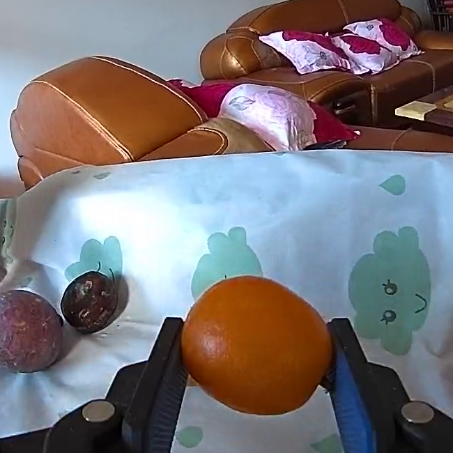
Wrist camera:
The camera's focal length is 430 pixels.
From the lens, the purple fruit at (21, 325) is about 8 inches away.
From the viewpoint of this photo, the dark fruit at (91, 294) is 10 inches away.
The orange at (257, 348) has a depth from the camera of 4 inches.
